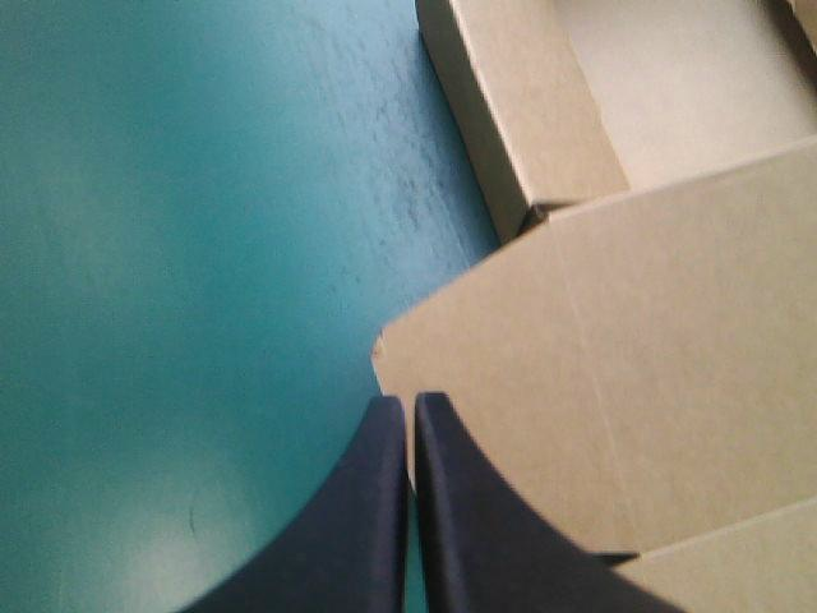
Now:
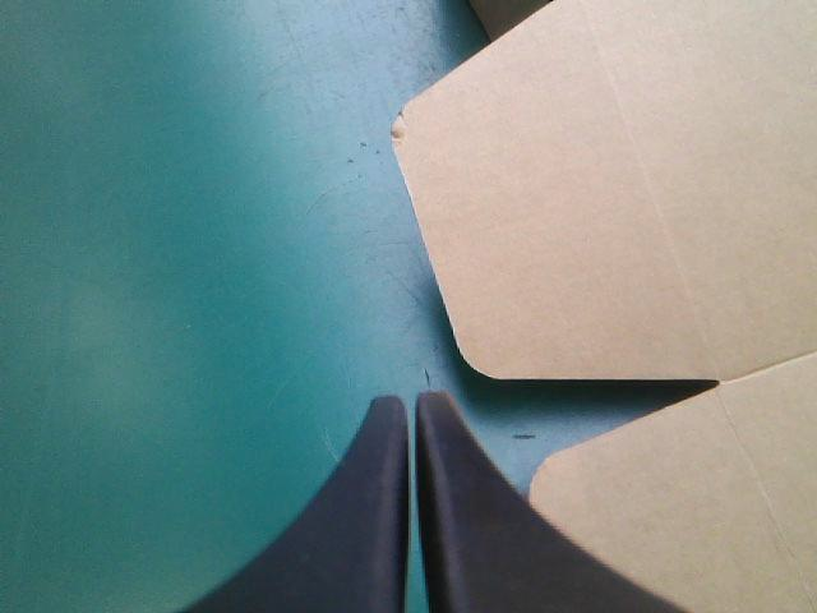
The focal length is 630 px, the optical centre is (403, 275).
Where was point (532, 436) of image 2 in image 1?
hidden
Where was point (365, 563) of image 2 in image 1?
on the gripper
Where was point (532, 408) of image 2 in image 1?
hidden
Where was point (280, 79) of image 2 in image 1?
[263, 206]
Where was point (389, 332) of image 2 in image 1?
hidden
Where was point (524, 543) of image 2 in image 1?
on the gripper
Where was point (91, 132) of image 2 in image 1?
[79, 261]
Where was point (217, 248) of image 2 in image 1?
[212, 398]
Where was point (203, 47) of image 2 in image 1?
[184, 162]
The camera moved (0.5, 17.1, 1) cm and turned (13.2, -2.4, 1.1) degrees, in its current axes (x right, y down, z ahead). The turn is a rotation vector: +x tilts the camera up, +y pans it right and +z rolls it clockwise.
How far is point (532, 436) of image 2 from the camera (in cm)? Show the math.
Same point in image 1: hidden, so can't triangulate
Depth by eye ≈ 28.0 cm
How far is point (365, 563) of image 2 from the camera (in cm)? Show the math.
Same point in image 1: it moves with the camera, so can't triangulate
Depth by eye ≈ 6.7 cm
